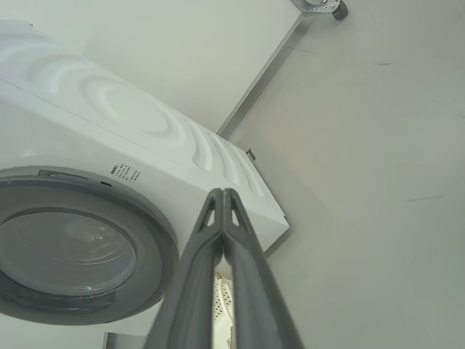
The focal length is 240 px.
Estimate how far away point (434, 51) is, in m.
0.51
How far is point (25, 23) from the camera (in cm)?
62.9
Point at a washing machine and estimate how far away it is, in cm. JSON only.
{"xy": [62, 172], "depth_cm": 41.2}
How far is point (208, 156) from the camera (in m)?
0.68
